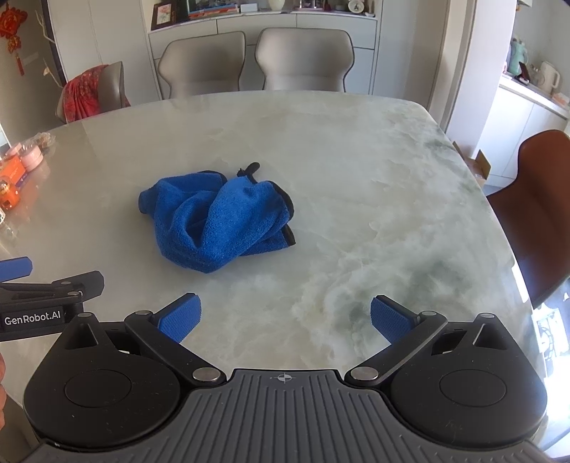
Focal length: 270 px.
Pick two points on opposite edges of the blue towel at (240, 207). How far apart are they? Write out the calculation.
Physical size ≈ 18.3 cm
Endpoints: (155, 235), (286, 193)
Size in pixels = √((286 - 155)² + (235 - 193)²) = 138 px
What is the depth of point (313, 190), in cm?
42.2
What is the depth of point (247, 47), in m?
1.18
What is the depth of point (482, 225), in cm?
37.2
